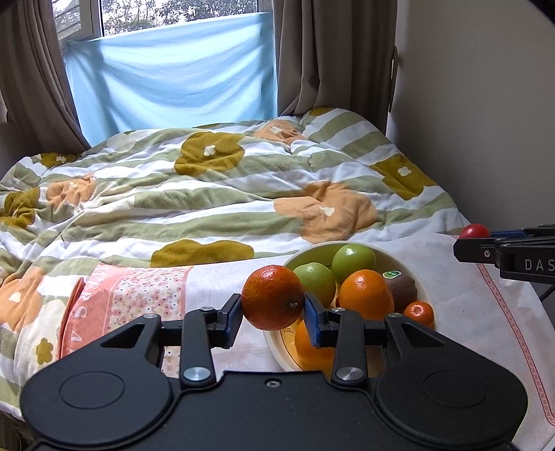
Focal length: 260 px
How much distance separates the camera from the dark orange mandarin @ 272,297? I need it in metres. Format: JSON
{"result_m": 0.131}
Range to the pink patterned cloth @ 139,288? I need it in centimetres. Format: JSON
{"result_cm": 31.5}
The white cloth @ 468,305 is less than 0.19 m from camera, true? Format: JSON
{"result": false}
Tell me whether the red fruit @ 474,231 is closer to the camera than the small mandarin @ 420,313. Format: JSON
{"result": true}
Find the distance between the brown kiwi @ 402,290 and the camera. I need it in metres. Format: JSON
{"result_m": 0.261}
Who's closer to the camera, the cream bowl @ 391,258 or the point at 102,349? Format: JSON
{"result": "point at 102,349"}
